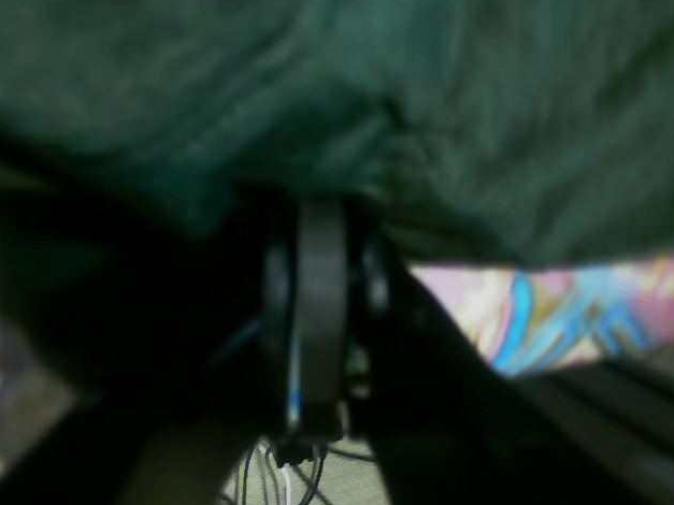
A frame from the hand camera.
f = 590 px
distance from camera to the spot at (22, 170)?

about 9.2 cm

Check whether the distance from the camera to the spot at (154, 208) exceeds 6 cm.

yes

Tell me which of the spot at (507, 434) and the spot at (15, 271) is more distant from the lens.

the spot at (15, 271)

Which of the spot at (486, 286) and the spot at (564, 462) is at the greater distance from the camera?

the spot at (486, 286)

